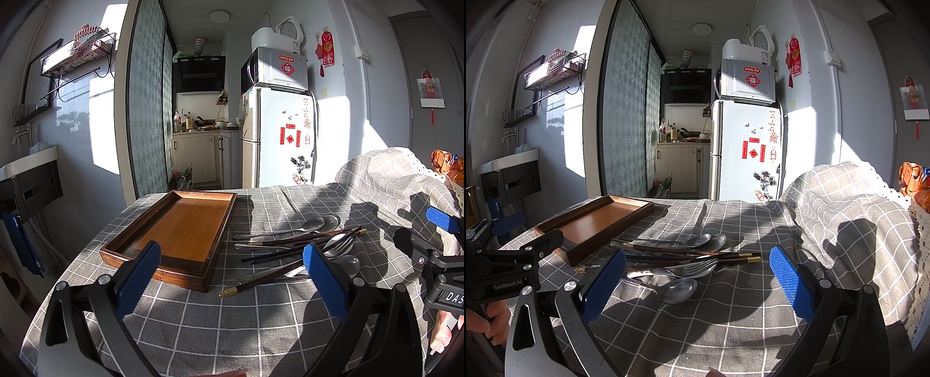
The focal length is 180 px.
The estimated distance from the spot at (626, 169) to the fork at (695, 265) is 131.2 cm.
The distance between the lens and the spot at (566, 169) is 73.2 cm.
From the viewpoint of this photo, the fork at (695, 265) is 23.4 cm away.
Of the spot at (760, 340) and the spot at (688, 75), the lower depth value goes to the spot at (760, 340).
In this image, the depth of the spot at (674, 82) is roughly 221.1 cm.
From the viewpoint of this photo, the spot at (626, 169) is 137.0 cm away.
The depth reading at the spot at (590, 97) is 68.7 cm.
